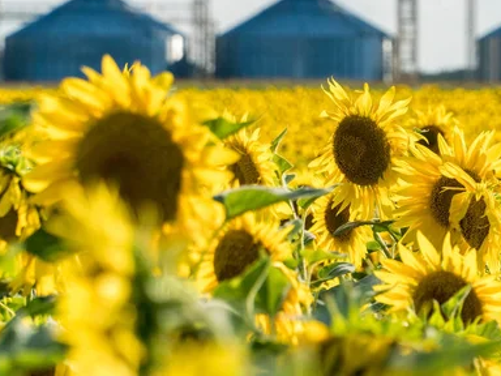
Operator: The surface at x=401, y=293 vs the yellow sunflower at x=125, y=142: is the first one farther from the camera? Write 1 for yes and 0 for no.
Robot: 1
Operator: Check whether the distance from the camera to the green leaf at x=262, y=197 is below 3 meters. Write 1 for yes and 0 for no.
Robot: 1
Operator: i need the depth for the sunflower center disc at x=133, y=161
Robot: 160.5 centimeters
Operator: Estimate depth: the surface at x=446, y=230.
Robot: 247.3 centimeters
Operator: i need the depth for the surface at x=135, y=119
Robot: 161.8 centimeters
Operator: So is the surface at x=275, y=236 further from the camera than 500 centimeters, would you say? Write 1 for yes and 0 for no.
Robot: 0
